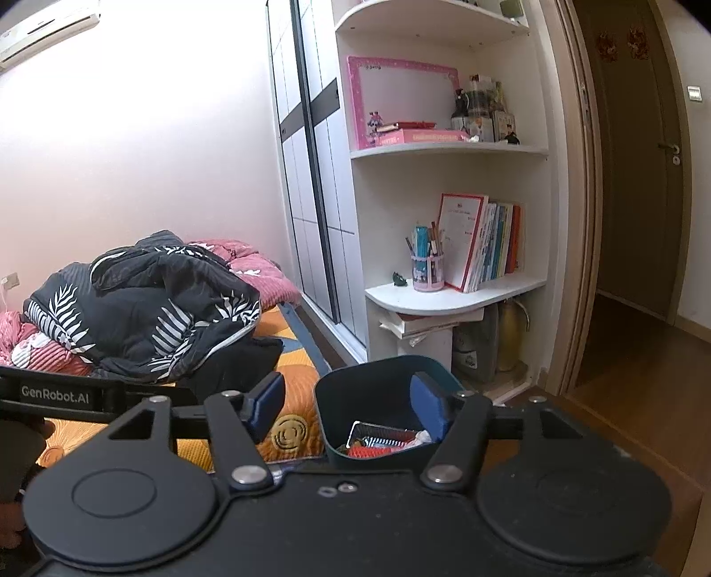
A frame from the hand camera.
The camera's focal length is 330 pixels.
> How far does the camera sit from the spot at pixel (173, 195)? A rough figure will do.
Somewhere near 5 ft.
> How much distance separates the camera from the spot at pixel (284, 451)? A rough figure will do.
Close to 2 ft.
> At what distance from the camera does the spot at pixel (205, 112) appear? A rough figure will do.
Estimated at 5 ft.
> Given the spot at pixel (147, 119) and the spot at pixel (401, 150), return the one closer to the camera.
Looks like the spot at pixel (401, 150).
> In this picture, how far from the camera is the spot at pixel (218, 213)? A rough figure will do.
6 ft, roughly.
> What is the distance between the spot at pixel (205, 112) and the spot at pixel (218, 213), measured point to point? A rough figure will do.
Close to 2 ft.
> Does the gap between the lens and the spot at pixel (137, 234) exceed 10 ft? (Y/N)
N
